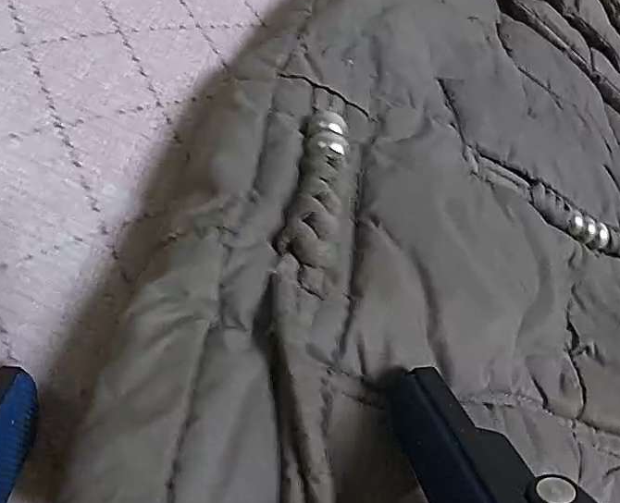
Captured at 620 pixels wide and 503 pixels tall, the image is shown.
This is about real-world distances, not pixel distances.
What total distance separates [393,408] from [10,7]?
0.547 feet

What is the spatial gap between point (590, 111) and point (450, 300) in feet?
0.748

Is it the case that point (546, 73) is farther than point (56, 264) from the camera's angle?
Yes

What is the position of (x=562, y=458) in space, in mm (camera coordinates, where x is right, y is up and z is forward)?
(69, -55, 135)

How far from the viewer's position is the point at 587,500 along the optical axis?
7.5cm

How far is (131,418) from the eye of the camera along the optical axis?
0.091 meters

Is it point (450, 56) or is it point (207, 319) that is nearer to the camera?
point (207, 319)

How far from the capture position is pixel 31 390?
105mm

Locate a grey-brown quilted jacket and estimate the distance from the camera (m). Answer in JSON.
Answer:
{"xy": [483, 197], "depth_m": 0.174}

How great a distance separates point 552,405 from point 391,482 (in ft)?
0.212

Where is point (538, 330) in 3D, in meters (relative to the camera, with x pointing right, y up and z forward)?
(0.067, -0.023, 0.157)

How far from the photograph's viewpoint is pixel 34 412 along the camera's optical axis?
106mm

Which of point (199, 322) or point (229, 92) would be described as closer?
point (199, 322)

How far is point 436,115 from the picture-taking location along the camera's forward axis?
0.628 ft

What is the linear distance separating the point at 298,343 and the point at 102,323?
5.0cm

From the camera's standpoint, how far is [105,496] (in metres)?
0.084

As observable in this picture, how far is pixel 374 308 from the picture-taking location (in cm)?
12.4

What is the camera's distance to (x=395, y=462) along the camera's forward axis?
0.364 ft
